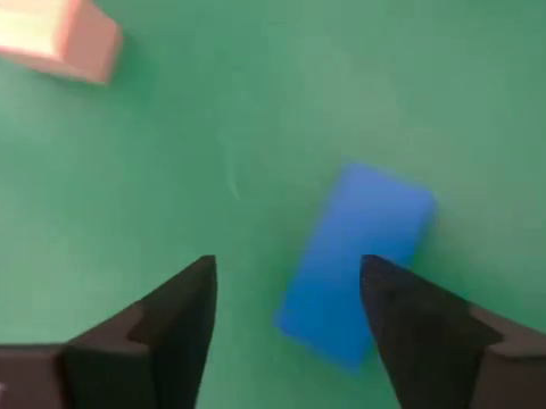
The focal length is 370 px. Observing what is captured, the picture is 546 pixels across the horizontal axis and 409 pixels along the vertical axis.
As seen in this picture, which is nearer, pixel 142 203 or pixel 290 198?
pixel 290 198

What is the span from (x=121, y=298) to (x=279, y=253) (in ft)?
0.243

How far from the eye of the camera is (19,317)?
0.172 metres

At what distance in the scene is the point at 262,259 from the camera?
0.138 metres

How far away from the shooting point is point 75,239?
0.552 ft

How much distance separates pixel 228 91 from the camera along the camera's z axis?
0.503ft

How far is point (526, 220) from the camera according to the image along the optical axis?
0.114 metres

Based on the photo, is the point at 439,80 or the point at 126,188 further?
the point at 126,188

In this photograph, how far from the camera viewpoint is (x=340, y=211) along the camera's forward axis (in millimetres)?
121

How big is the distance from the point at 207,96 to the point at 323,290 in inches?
3.70

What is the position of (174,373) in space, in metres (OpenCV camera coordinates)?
(-0.018, 0.031, 0.066)

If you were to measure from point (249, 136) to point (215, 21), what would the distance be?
5.8 centimetres

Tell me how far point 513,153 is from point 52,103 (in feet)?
0.675

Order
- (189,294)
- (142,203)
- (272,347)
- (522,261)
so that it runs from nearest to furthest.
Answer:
(189,294), (522,261), (272,347), (142,203)

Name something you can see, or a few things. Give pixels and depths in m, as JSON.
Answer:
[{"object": "blue block", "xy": [353, 267], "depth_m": 0.117}]

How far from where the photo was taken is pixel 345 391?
12.3 cm

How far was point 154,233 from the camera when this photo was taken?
0.155 meters

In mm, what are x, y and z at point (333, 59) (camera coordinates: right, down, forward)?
(23, -55, 140)
